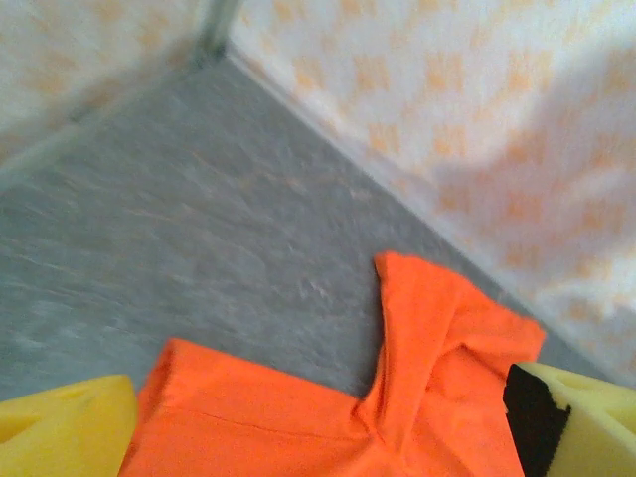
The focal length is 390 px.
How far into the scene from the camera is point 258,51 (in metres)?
0.569

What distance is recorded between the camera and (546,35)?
41.4 centimetres

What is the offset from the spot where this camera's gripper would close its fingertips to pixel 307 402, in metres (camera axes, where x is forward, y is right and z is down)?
(0.270, -0.006, 0.118)

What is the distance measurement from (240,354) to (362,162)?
344 millimetres

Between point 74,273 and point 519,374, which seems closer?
point 519,374

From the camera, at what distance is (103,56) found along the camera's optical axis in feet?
1.370

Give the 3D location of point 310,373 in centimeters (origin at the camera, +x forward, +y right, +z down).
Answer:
(39.2, -0.3, 13.4)

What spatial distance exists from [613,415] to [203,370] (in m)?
0.310

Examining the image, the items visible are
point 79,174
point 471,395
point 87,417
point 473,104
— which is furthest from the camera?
point 473,104

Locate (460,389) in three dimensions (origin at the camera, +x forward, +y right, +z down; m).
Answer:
(0.450, 0.171, 0.173)

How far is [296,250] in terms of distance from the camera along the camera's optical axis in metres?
0.453

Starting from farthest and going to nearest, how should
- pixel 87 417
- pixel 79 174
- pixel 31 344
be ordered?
1. pixel 79 174
2. pixel 31 344
3. pixel 87 417

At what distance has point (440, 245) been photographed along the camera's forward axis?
1.911 feet

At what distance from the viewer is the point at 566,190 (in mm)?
511

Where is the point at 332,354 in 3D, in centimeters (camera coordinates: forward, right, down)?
(41.4, 2.0, 12.2)

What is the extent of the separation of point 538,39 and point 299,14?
0.288 metres

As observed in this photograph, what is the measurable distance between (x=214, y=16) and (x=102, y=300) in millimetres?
416

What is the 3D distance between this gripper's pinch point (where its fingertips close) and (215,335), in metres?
0.292

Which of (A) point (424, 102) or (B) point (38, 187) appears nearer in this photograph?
(B) point (38, 187)

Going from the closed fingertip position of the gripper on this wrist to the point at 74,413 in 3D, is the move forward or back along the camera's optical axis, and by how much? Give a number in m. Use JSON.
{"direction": "back", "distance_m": 0.021}

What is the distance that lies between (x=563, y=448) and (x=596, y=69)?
482 mm

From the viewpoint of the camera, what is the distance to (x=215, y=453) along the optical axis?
0.309 m

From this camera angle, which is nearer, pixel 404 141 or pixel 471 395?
pixel 471 395

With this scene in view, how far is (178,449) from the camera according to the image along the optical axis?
0.977ft

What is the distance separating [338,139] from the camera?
58.5cm

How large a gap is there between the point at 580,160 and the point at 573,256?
0.160 m

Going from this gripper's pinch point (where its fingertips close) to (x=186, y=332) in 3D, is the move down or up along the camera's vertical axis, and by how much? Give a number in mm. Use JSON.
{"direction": "down", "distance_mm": 50}
